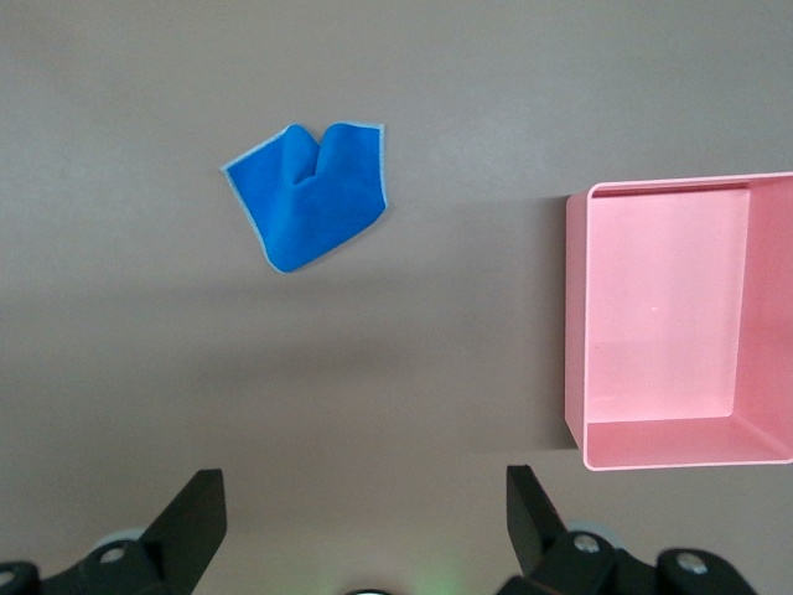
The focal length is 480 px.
After a quarter turn to the left, which edge would the pink bin at (678, 337) be closer to, the top or bottom?
top

To blur out the part of the pink bin at (678, 337) for privacy, which half of the image should I blur, right or left?
right

